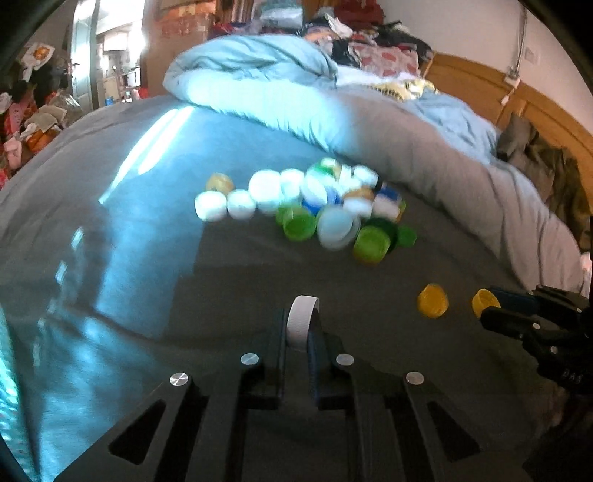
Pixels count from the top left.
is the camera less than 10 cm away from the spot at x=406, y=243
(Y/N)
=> N
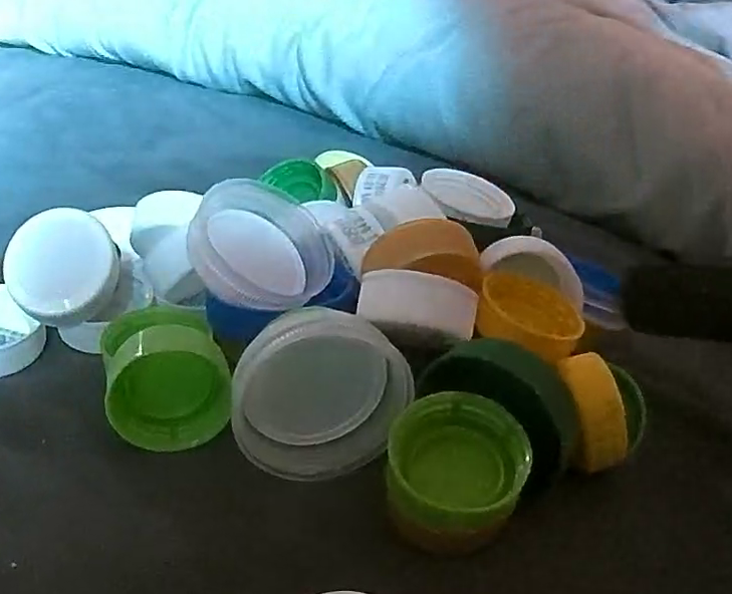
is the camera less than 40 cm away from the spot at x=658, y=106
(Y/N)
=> Y
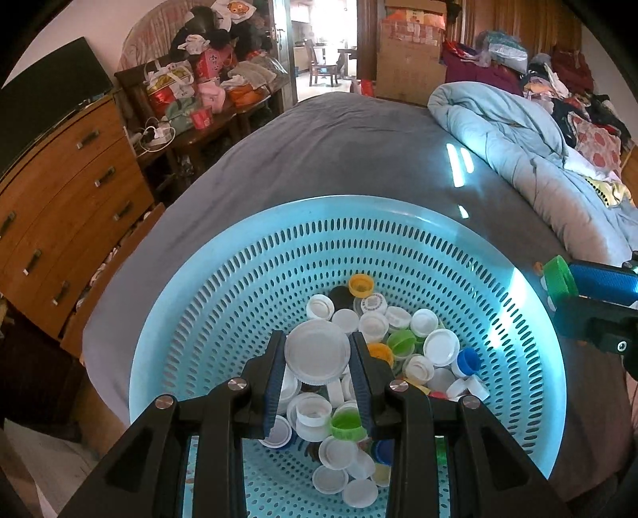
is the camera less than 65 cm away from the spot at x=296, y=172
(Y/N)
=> Y
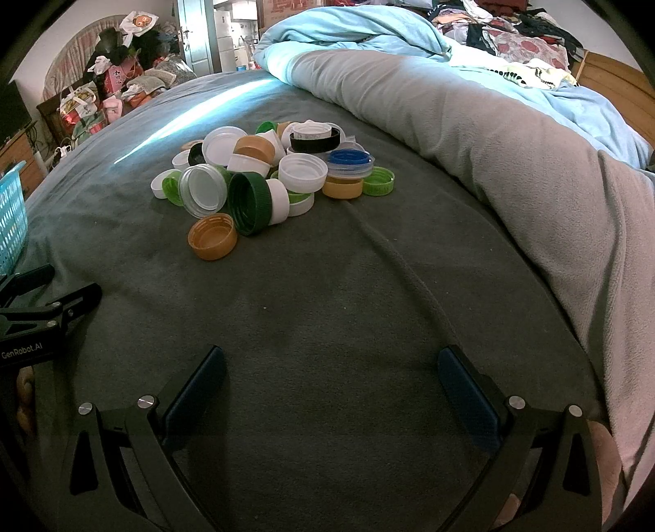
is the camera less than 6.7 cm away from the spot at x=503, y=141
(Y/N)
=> N
